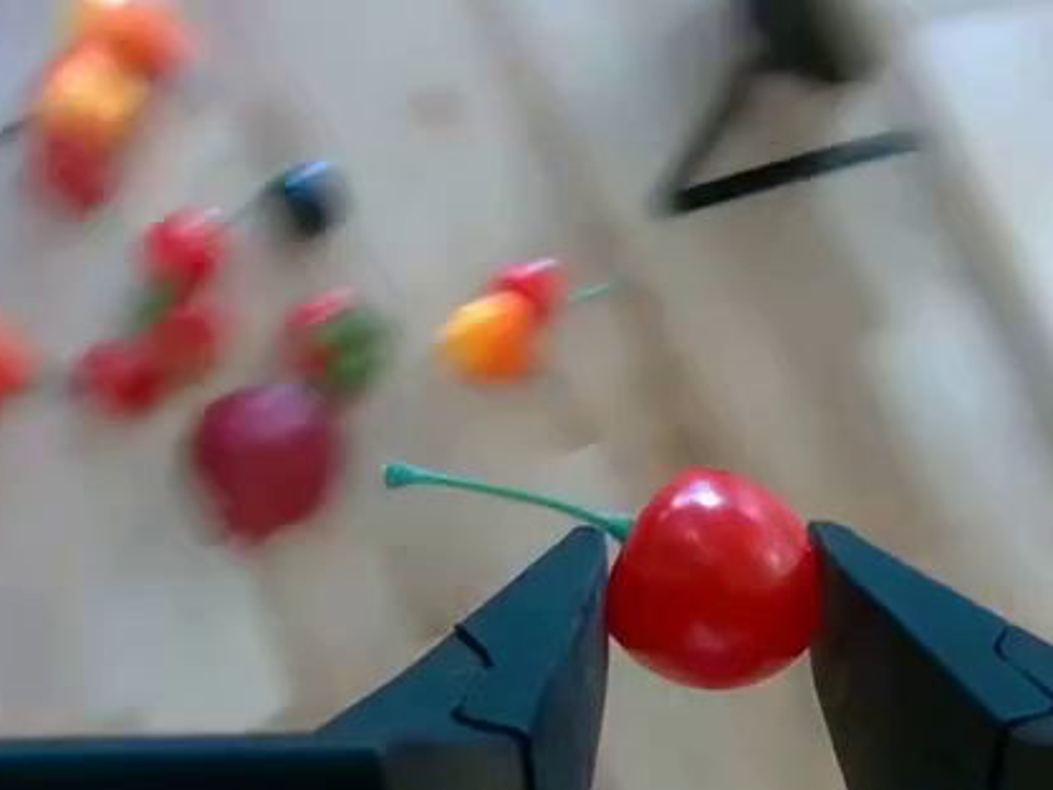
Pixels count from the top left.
> Were the wrist camera rolled upside down about its lens axis, would the red cherry seen at (185, 241) show up to the right or left of the green stem seen at (405, 473)?
right
> In the image, which direction should the green stem seen at (405, 473) be nudged to increase its distance from the red cherry seen at (185, 241), right or left?
right
